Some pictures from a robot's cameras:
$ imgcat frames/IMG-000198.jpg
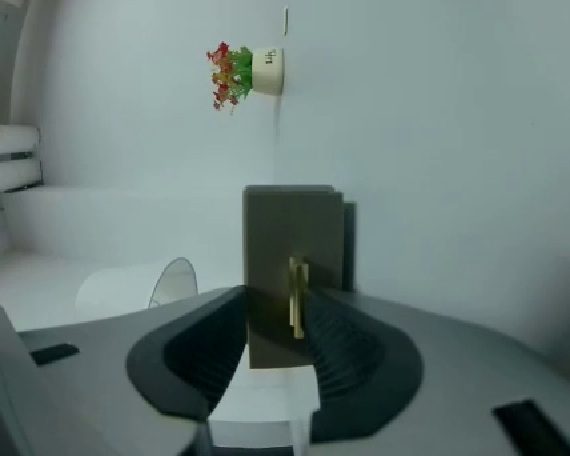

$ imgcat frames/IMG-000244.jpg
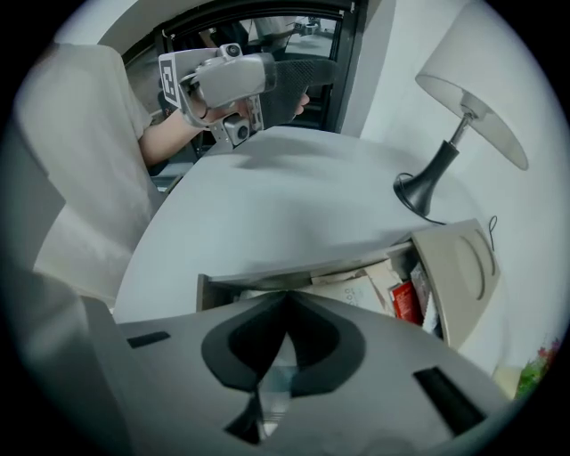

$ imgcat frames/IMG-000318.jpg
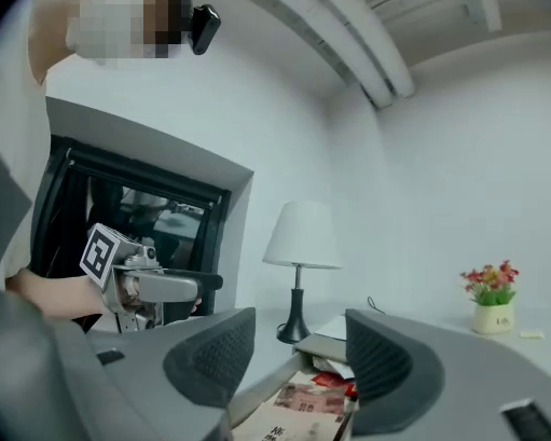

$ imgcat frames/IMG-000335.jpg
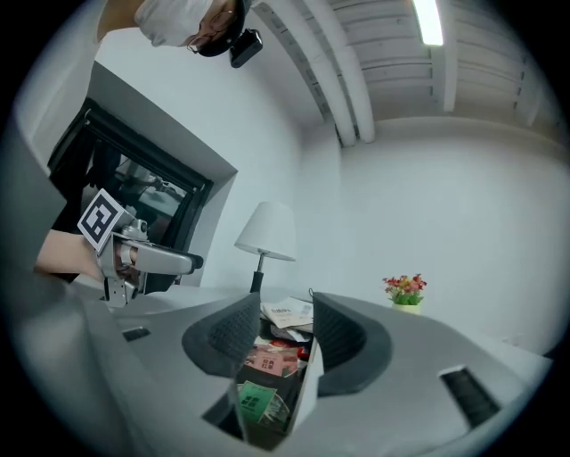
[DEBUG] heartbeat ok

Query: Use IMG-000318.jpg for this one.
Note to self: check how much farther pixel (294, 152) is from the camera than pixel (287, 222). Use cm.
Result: 56.6 cm.
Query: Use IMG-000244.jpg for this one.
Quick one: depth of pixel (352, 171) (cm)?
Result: 25.4 cm.
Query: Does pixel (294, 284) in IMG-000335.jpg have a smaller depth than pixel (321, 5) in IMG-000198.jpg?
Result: No.
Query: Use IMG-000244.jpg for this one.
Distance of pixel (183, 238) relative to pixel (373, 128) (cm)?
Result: 57.6 cm.
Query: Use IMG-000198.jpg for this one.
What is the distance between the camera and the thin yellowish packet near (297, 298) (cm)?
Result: 11.8 cm.
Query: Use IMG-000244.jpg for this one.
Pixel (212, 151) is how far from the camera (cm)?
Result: 28.8 cm.
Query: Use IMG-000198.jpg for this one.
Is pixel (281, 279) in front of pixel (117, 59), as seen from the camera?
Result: Yes.
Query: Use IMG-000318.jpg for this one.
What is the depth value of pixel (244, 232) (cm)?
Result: 66.8 cm.
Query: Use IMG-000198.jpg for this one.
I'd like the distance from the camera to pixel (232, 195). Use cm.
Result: 85.6 cm.
